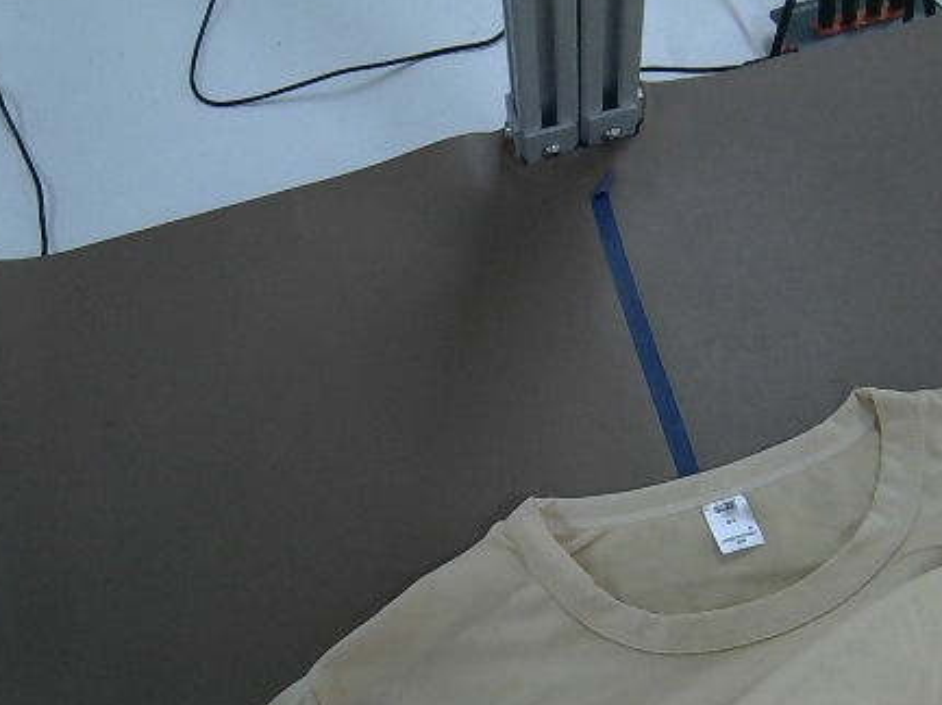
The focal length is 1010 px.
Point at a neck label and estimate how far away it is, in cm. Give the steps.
Position in the image: (732, 521)
Edges: (723, 499), (743, 550)
Size in pixels = √((743 - 723)² + (550 - 499)²) = 55 px
Actual size ≈ 2.5 cm
Depth = focal length × actual size / size in pixels = 1010 × 2.5 / 55 = 45.9 cm
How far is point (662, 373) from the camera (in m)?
0.492
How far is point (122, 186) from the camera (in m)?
0.714
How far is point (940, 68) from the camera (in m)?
0.531
